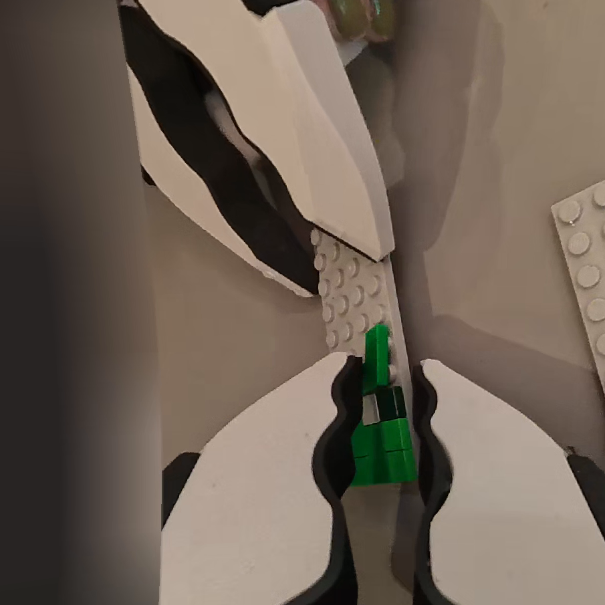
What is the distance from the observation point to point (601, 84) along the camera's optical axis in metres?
0.127

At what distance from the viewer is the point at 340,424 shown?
9.9cm

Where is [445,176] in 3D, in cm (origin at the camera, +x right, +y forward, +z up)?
(4.1, 15.3, 3.3)

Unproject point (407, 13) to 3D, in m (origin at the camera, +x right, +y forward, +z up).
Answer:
(0.033, 0.173, 0.081)

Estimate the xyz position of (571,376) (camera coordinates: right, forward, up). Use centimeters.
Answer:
(6.4, 11.8, -1.8)

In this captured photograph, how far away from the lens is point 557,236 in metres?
0.127

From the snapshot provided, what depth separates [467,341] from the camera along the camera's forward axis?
0.456 ft

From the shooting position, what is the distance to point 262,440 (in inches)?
3.82

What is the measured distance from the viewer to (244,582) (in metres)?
0.068

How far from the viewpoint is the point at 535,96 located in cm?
13.8

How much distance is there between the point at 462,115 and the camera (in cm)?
15.3

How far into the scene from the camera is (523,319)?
0.129 m

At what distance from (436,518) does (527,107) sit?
0.361 ft
